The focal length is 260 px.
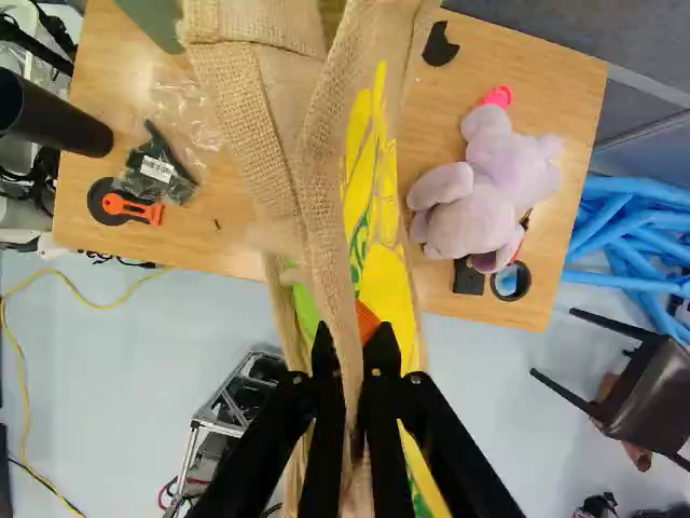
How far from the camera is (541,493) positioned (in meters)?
1.469

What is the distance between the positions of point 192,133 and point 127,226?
0.727ft

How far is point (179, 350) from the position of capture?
1.239 metres

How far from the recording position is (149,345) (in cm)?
122.8

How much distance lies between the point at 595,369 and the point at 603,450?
529 mm

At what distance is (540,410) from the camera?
1411 millimetres

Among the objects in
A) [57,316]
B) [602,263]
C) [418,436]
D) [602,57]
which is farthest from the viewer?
[602,263]

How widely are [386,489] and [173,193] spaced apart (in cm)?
58.1

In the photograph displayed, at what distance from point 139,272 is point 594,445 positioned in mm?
2606

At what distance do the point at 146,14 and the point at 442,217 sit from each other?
55.2 centimetres

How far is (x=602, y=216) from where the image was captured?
3.581 ft

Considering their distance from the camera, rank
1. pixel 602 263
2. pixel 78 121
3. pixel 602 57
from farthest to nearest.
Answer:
1. pixel 602 263
2. pixel 602 57
3. pixel 78 121

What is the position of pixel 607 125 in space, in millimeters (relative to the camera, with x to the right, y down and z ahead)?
(815, -462, 811)

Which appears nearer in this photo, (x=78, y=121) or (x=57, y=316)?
(x=78, y=121)

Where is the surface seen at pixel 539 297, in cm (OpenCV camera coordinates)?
(41.4, 6.4, 57.8)

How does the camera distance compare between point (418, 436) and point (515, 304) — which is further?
point (515, 304)

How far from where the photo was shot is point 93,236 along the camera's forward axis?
499mm

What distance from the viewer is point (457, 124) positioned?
0.523 meters

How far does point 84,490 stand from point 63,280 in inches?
44.47

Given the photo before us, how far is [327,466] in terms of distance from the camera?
8.9 cm

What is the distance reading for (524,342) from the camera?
1.361 m

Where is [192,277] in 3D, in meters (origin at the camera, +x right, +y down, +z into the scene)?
(-0.759, 0.043, 1.205)

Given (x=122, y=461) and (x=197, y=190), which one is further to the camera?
(x=122, y=461)
